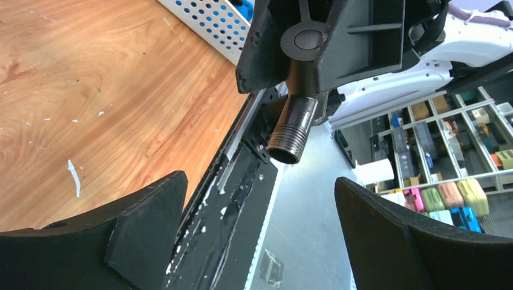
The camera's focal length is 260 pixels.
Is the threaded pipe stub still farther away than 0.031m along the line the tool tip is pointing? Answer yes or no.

no

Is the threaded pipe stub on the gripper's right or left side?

To line up with the threaded pipe stub, the gripper must shift right.

